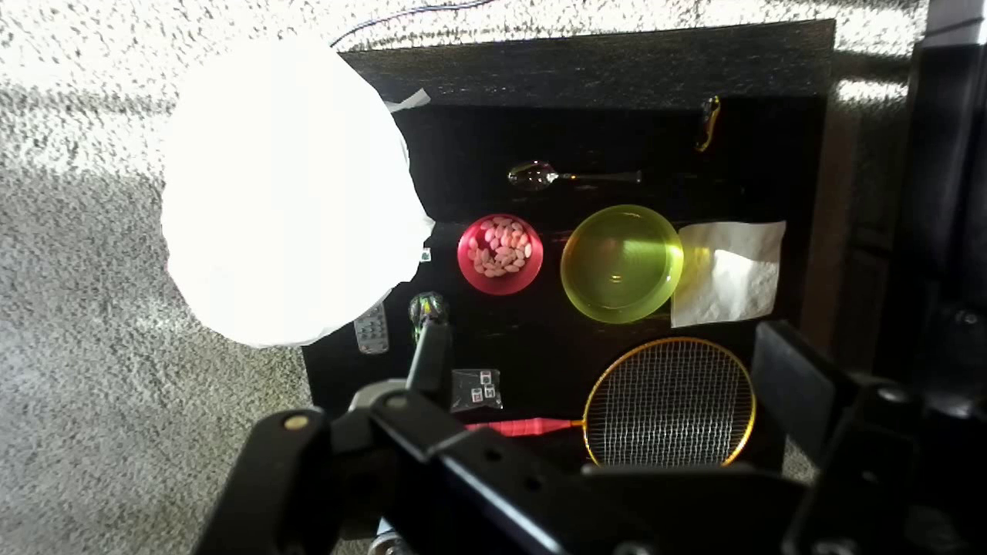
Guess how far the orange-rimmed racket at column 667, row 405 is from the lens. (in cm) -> That's 94.8 cm.
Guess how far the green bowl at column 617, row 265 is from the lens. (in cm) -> That's 85.7 cm.
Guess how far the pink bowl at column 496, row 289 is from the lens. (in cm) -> That's 84.4 cm.
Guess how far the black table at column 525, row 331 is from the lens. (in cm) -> That's 89.2 cm.
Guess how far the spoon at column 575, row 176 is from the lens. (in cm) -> That's 81.5 cm.
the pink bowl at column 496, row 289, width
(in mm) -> The pink bowl at column 496, row 289: about 127 mm.
